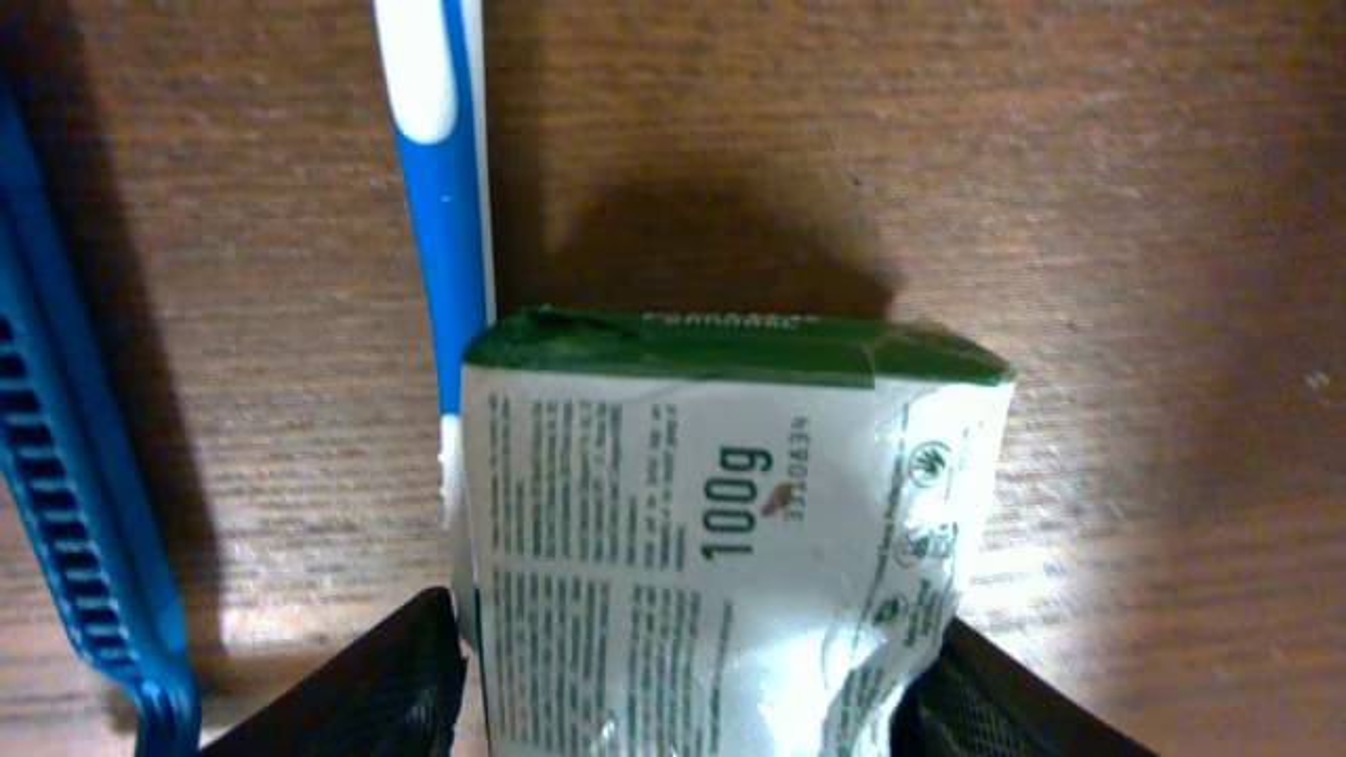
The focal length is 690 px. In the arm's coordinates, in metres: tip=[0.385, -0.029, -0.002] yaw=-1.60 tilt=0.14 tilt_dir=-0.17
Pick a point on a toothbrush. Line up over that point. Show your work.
Toothbrush: at (427, 146)
Going straight down, the gripper lands at: (667, 584)
Offset right in the picture ≈ -0.022 m
Offset up in the picture ≈ 0.062 m
Picture right, in the arm's axes = (cos(yaw), sin(yaw)) = (cos(-1.60), sin(-1.60)) = (-0.029, -1.000)
Picture up, in the arm's axes = (-sin(yaw), cos(yaw)) = (1.000, -0.029)
Move = offset right * picture right + offset up * picture up = -0.022 * (-0.029, -1.000) + 0.062 * (1.000, -0.029) = (0.063, 0.020) m
Target = tip + move = (0.385, -0.029) + (0.063, 0.020) = (0.448, -0.009) m
Distance to move = sqrt(0.063^2 + 0.020^2) = 0.066 m
Lined up before the move (within 0.02 m)? 0.066 >= 0.02, so no
